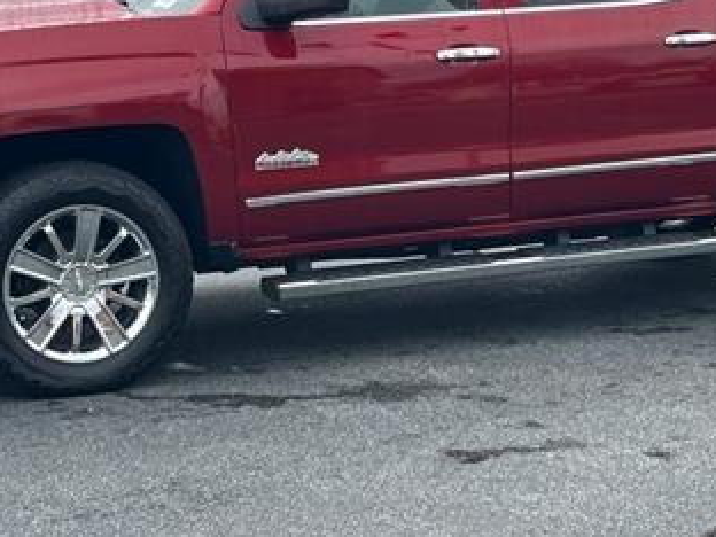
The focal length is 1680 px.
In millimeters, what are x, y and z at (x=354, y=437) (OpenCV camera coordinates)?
(-11, 573, 5775)

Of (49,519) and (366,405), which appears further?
(366,405)

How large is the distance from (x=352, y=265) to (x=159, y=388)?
97cm

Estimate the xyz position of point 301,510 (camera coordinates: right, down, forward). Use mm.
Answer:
(-165, 713, 5023)

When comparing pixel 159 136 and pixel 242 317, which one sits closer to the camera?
pixel 159 136

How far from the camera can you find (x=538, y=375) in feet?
21.5

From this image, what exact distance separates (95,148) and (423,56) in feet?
4.34

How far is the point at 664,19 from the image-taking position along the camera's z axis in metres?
7.02

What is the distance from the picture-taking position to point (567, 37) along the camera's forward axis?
6.82 meters

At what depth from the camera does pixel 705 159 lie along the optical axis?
7.14 meters

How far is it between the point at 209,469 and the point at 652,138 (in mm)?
2607

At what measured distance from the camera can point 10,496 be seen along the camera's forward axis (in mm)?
5252

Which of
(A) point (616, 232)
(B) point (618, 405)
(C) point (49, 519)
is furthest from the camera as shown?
(A) point (616, 232)

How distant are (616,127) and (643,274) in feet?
6.04

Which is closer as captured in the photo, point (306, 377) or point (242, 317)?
point (306, 377)

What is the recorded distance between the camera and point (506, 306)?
7908 mm

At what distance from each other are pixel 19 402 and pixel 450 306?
238 cm

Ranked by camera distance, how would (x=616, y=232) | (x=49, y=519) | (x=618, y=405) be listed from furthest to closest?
1. (x=616, y=232)
2. (x=618, y=405)
3. (x=49, y=519)

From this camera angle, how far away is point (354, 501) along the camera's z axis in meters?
5.09

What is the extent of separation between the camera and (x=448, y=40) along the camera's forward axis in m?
6.63

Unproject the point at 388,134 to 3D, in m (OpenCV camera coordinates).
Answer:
(0.12, -0.52, 6.55)

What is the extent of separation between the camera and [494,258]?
6890 millimetres

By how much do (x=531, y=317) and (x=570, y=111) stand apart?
117 centimetres
